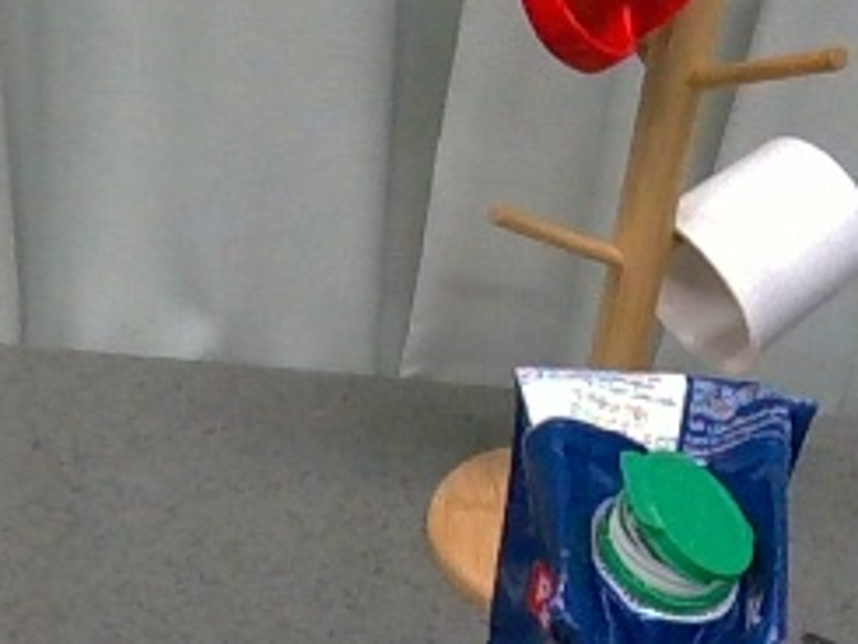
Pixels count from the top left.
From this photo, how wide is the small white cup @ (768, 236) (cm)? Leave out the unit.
8.6
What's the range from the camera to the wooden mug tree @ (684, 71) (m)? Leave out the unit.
0.471
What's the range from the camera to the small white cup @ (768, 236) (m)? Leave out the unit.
0.509
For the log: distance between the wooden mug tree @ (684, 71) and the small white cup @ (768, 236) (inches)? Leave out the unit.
2.9
